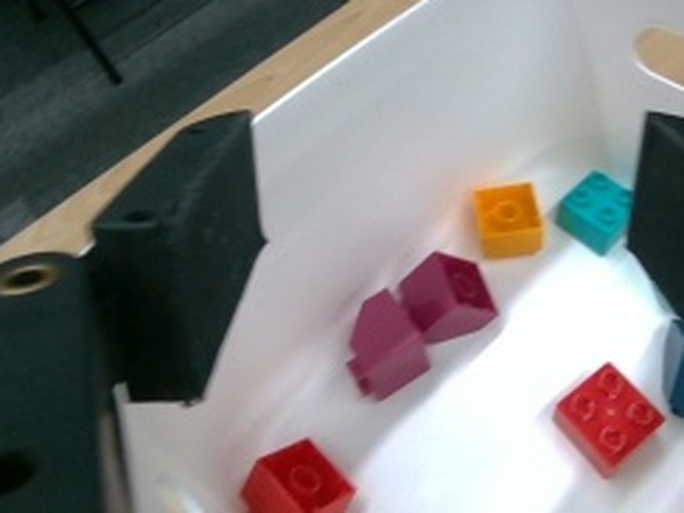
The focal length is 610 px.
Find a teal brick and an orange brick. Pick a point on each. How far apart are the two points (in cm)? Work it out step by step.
Teal brick: pixel (595, 208), depth ≈ 31.1 cm
Orange brick: pixel (508, 220), depth ≈ 31.1 cm
Difference in the image plane ≈ 4.5 cm
Depth difference = 31.1 - 31.1 = 0.0 cm
Total distance = sqrt(difference in the image plane^2 + depth difference^2) = sqrt(4.5^2 + 0.0^2) = 4.5 cm
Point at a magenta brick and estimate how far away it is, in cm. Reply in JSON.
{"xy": [424, 315], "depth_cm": 28.5}
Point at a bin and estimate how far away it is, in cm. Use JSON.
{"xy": [489, 51], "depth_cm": 27.3}
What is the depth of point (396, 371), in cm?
27.3
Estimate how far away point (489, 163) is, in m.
0.326
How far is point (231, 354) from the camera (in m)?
0.244
